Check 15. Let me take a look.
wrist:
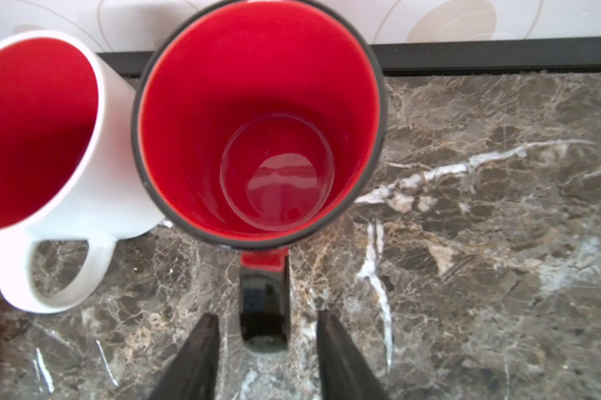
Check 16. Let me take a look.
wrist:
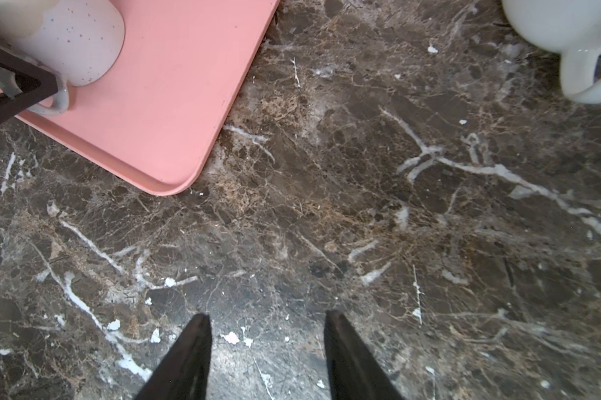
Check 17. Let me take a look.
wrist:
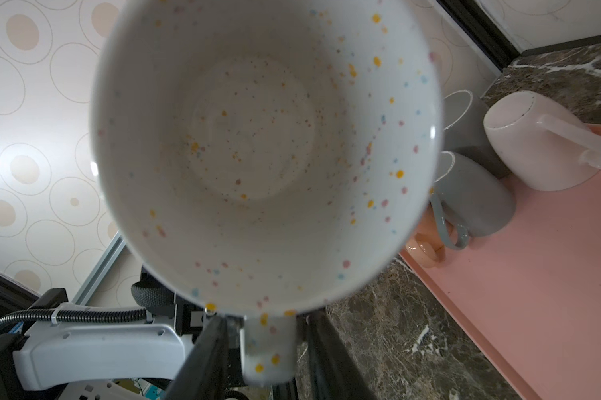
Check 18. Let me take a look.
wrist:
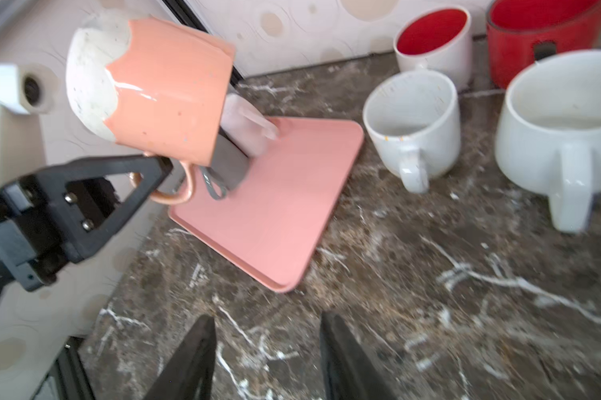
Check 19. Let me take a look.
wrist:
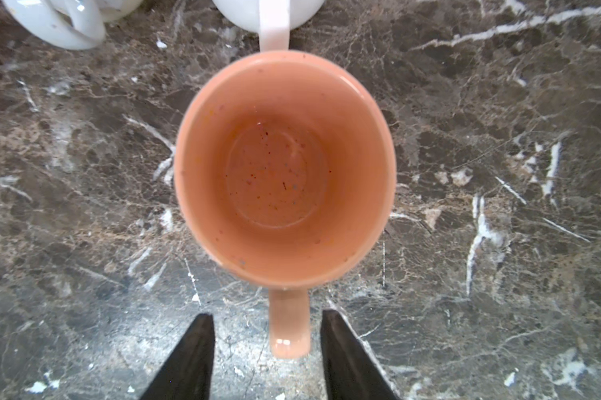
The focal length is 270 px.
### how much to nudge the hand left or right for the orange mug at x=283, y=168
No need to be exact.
Right by 14 mm.

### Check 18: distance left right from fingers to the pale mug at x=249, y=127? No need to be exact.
Left by 28 mm.

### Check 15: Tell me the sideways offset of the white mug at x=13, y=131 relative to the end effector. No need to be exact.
Left by 128 mm.

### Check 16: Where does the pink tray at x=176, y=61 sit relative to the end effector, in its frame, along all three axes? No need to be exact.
Left by 82 mm, up by 63 mm and forward by 204 mm.

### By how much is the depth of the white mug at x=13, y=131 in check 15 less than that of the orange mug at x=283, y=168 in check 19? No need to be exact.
57 mm.

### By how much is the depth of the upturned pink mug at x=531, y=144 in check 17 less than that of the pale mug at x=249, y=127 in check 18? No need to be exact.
198 mm.

